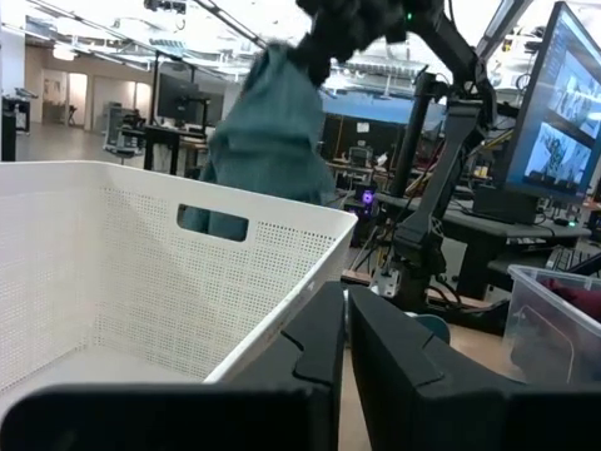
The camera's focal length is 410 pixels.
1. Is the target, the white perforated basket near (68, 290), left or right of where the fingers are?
left
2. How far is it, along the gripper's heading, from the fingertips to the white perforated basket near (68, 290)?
approx. 10.4 in
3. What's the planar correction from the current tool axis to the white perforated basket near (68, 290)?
left: 10.0 in, then down: 5.5 in
